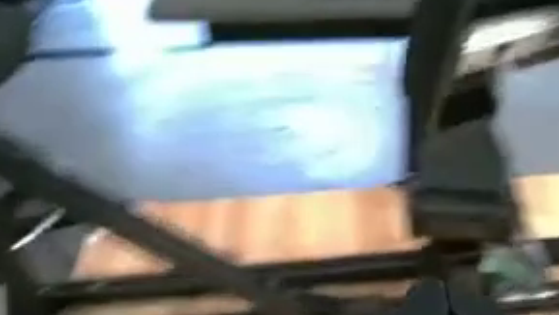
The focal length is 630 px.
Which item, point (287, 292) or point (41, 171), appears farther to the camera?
point (287, 292)

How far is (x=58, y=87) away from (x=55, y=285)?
7.084ft

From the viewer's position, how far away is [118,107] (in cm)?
244.3

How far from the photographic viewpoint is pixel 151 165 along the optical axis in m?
2.126

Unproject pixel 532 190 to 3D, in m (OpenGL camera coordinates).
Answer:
(0.274, -0.035, -0.641)

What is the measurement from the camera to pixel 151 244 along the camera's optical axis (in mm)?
479

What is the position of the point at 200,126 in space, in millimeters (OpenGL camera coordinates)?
(-264, 104, -2276)

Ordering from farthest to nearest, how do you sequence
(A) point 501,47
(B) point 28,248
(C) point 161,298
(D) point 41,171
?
(C) point 161,298
(B) point 28,248
(D) point 41,171
(A) point 501,47

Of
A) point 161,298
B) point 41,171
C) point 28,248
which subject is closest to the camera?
point 41,171

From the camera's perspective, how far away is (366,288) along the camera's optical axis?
1.818ft

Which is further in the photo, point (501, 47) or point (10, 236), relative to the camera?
point (10, 236)

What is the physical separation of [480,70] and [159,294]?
47.1 centimetres

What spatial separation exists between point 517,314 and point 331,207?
0.227m

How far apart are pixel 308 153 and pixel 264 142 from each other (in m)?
0.168

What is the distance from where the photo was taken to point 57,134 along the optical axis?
7.662ft

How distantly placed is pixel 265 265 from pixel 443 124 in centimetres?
42.9

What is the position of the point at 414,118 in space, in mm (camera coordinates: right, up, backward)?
(37, 11, -169)

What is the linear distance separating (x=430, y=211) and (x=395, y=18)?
349 millimetres

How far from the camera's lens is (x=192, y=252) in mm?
491

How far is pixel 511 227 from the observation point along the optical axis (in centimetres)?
45.3

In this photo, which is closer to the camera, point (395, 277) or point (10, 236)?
point (10, 236)

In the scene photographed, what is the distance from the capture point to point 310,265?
1.887 feet

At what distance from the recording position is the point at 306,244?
62.1cm
